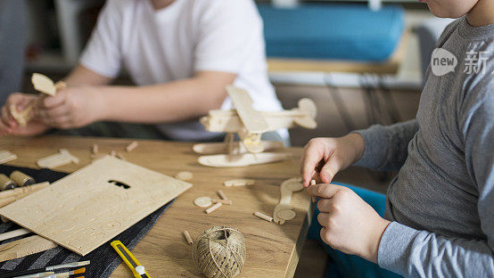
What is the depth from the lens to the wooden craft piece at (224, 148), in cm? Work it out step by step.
Opposite edges: (192, 149), (283, 144)
Physical size parallel to the image plane ≈ 18.1 cm
Apparent size = sqrt((283 - 192)^2 + (149 - 144)^2) = 91 px
Focal length ≈ 580 px
Distance from the camera = focal length * physical size / apparent size = 580 * 18.1 / 91 = 115.4 cm
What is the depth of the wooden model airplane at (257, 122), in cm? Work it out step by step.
Opposite edges: (201, 122), (317, 123)
Physical size parallel to the image plane ≈ 22.0 cm
Apparent size = sqrt((317 - 201)^2 + (123 - 122)^2) = 116 px
Distance from the camera = focal length * physical size / apparent size = 580 * 22.0 / 116 = 110.0 cm
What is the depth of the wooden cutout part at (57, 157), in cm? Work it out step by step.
Opposite edges: (37, 165), (75, 156)
Physical size parallel to the image plane ≈ 7.7 cm
Apparent size = sqrt((75 - 37)^2 + (165 - 156)^2) = 39 px
Distance from the camera = focal length * physical size / apparent size = 580 * 7.7 / 39 = 114.5 cm
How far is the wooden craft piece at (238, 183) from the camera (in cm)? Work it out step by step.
Opposite edges: (223, 183), (254, 181)
Physical size parallel to the image plane ≈ 5.6 cm
Apparent size = sqrt((254 - 223)^2 + (183 - 181)^2) = 31 px
Distance from the camera = focal length * physical size / apparent size = 580 * 5.6 / 31 = 104.8 cm
